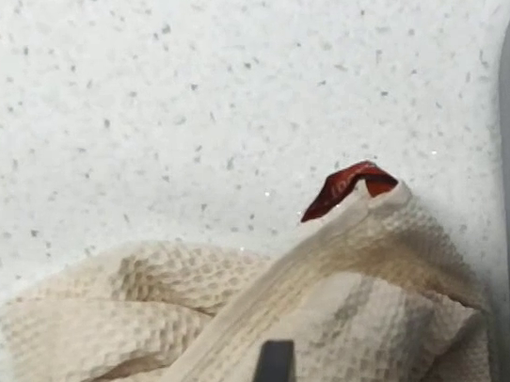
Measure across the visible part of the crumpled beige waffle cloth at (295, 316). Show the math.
True span ~ 18.6 cm
Endpoints: (1, 336), (487, 304)
Span in the image = sqrt((487 - 1)**2 + (336 - 304)**2) = 487 px
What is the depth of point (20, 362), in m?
0.25
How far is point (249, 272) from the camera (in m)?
0.26
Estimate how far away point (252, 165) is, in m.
0.27
